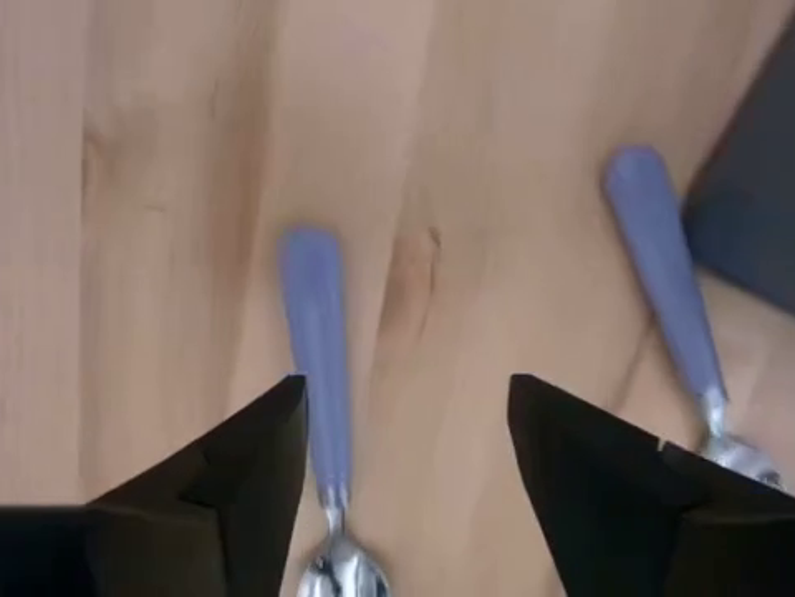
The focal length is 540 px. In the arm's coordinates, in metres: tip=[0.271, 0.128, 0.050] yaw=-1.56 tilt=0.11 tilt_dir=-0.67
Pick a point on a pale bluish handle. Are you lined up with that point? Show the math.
Pale bluish handle: at (317, 359)
Going straight down, the gripper lands at: (387, 305)
Gap right in the image ~ -0.022 m
Gap up in the image ~ -0.017 m
Image right, in the arm's axes = (cos(yaw), sin(yaw)) = (cos(-1.56), sin(-1.56)) = (0.011, -1.000)
Image up, in the arm's axes = (-sin(yaw), cos(yaw)) = (1.000, 0.011)
Move = gap right * image right + gap up * image up = -0.022 * (0.011, -1.000) + (-0.017) * (1.000, 0.011) = (-0.017, 0.022) m
New position = tip + move = (0.271, 0.128) + (-0.017, 0.022) = (0.254, 0.150) m
Length of the move = sqrt((-0.017)**2 + 0.022**2) = 0.028 m
Lined up (within 0.02 m)? 0.028 >= 0.02, so no
